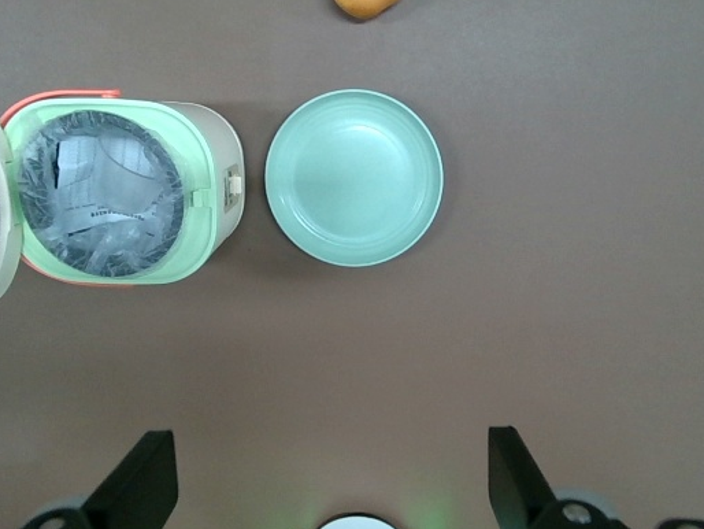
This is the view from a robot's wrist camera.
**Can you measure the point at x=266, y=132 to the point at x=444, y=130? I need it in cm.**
~20.2 cm

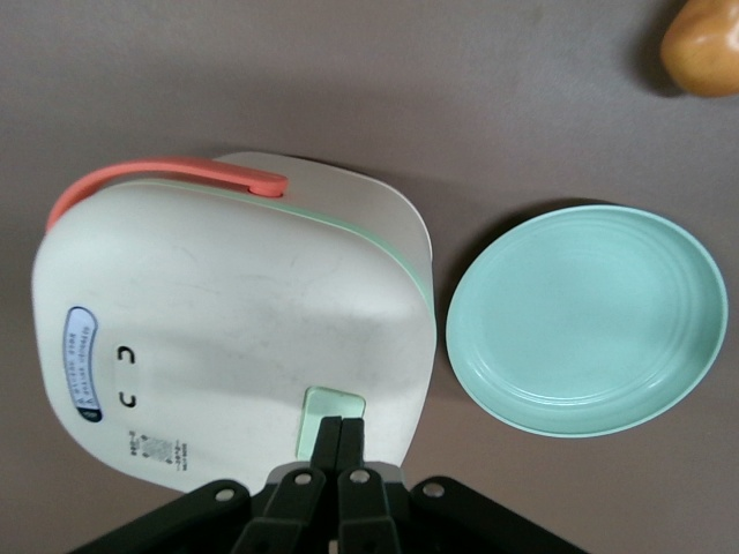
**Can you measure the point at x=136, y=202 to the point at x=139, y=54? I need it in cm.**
~20.9 cm

